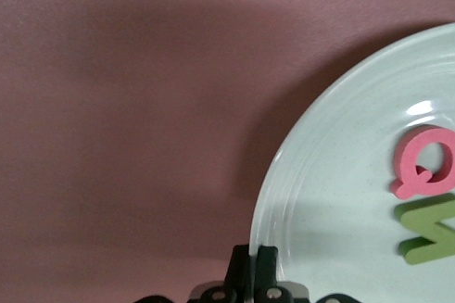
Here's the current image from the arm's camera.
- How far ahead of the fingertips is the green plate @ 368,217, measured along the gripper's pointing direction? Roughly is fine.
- Ignoring sideways offset, the green plate @ 368,217 is ahead of the fingertips along the gripper's pointing direction by 0.01 m.
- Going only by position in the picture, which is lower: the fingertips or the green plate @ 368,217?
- In the picture, the fingertips appear lower than the green plate @ 368,217.
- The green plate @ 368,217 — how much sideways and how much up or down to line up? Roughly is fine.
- To center the green plate @ 368,217 on the tool axis, the gripper moves 0.05 m to the right and 0.02 m up.
